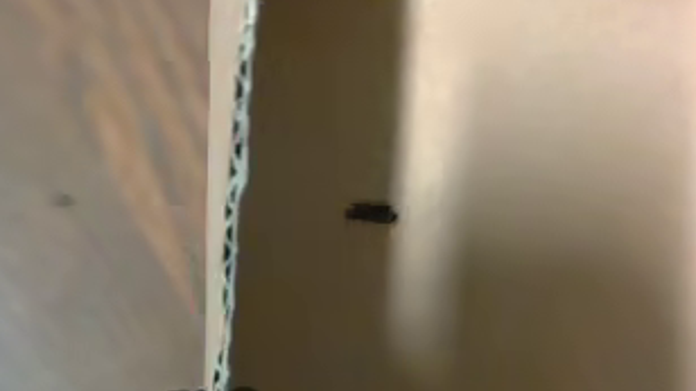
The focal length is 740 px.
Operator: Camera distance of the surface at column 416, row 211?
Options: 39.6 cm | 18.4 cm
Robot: 18.4 cm
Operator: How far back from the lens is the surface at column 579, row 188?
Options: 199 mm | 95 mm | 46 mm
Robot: 199 mm
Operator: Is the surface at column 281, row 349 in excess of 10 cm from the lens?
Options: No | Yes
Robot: Yes
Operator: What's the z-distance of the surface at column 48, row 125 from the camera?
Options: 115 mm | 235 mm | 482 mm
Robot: 235 mm
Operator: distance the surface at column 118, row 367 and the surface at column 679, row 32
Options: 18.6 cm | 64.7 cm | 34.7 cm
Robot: 18.6 cm
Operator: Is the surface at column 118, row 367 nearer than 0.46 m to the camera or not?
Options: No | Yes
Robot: Yes
